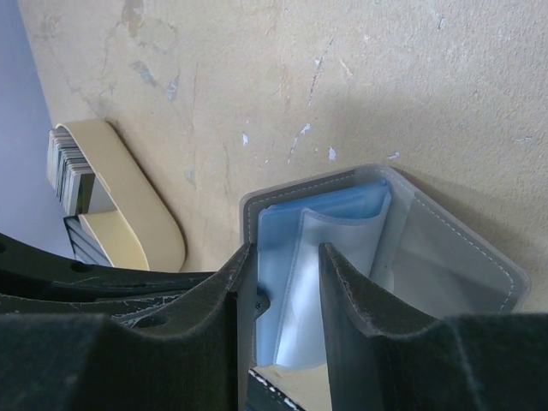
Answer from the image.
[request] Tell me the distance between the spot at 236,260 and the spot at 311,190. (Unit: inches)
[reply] Roughly 2.3in.
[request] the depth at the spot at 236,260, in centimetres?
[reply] Roughly 12.0cm.
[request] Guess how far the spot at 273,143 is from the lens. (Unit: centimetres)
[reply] Somewhere near 23.1cm.
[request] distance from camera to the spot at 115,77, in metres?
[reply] That's 0.350m.
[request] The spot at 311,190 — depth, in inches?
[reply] Roughly 6.5in from the viewpoint.
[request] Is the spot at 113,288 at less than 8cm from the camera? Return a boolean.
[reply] false
